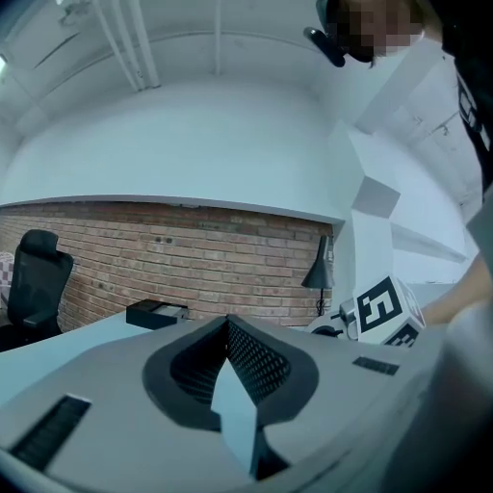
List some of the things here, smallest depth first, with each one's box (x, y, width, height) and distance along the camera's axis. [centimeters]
1. black desk lamp: [301, 236, 33, 81]; 52.7 cm
2. black box: [126, 299, 63, 31]; 54.8 cm

